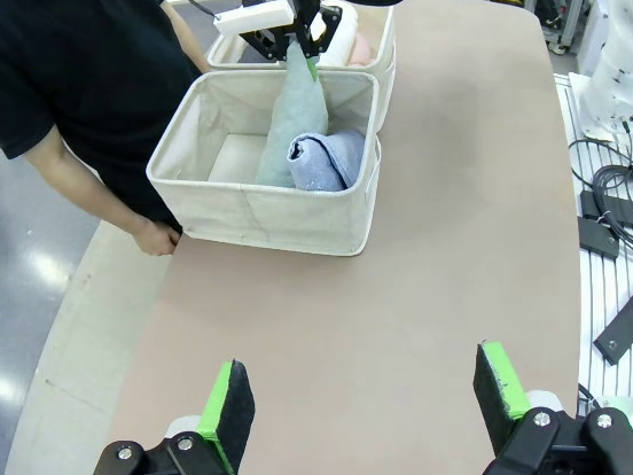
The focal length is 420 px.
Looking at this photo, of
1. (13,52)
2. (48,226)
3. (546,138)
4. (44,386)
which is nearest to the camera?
(13,52)

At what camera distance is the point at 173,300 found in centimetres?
56.9

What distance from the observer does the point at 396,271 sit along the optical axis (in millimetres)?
552

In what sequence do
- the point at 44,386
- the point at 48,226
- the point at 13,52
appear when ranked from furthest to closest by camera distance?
the point at 48,226, the point at 44,386, the point at 13,52

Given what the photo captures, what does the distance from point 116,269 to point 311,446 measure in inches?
57.93

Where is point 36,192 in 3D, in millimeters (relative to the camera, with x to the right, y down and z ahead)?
(-1612, -268, 2005)

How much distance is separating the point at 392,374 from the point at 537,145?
1.495 ft

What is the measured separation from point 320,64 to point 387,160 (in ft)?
0.597

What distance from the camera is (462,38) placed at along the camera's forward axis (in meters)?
0.791

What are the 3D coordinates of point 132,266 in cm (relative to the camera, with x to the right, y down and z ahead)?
(-77.6, 12.1, 163.5)

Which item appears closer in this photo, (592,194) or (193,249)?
(193,249)

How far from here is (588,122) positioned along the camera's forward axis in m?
0.816

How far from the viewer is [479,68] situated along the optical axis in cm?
73.7

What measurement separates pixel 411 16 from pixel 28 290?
6.442 feet

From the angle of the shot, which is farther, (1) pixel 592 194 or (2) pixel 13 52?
(1) pixel 592 194

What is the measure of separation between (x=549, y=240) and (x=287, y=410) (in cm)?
43.6

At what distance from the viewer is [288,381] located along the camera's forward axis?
0.496m

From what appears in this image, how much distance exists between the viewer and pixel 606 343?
22.49 inches

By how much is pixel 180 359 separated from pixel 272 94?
1.366 ft

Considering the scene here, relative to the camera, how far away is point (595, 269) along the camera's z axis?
0.654 meters

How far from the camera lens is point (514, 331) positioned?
1.600 feet

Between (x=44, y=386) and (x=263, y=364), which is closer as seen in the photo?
(x=263, y=364)

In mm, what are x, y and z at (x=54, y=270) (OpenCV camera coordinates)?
(-1248, 150, 1705)
